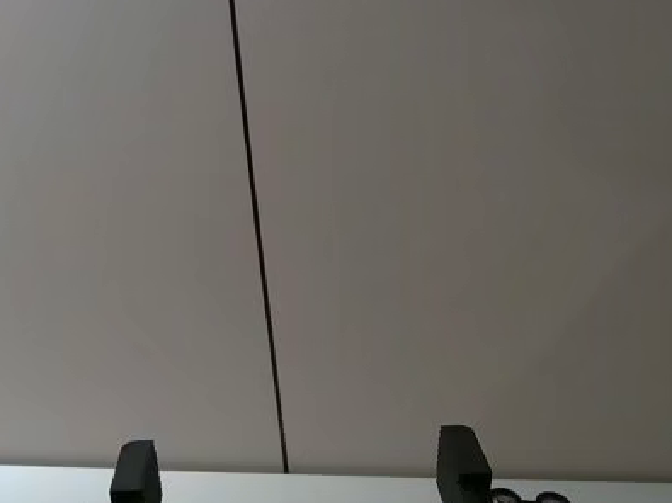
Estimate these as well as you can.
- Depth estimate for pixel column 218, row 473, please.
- 63.6 centimetres
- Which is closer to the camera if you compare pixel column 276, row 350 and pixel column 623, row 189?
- pixel column 623, row 189
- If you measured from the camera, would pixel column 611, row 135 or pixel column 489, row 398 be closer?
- pixel column 611, row 135
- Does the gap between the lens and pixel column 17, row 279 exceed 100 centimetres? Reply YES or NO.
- NO
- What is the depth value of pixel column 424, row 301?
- 57.0 centimetres
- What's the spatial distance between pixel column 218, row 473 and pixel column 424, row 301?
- 26.4 centimetres
